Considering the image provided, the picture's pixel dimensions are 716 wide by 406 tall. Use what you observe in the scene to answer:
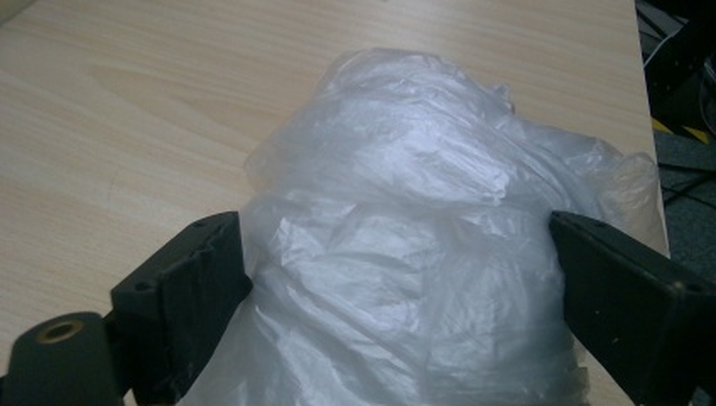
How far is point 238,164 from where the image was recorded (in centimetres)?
15.8

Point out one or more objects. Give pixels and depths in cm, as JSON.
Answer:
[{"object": "crumpled plastic bag", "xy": [423, 222], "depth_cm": 9.3}]

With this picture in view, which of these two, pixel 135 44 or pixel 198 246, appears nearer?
pixel 198 246

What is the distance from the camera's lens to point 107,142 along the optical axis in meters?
0.158

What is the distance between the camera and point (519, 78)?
0.655 ft

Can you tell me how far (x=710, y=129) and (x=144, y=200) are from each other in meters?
1.574

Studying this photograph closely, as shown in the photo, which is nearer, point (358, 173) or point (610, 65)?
point (358, 173)

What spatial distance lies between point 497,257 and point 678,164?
134.3cm

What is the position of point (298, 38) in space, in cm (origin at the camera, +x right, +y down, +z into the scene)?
(-3.2, -9.2, 20.1)

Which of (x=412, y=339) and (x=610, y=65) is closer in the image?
(x=412, y=339)

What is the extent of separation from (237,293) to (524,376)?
0.225 feet

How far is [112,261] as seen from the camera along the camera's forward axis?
0.133 meters

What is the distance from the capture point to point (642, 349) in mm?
66

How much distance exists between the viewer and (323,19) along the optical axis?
21.1 centimetres

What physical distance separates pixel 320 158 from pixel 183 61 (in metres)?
0.123

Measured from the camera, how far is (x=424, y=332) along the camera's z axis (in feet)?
0.264

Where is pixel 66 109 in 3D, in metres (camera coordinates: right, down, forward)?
(-0.132, -0.043, 0.165)

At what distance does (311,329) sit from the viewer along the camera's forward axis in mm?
83
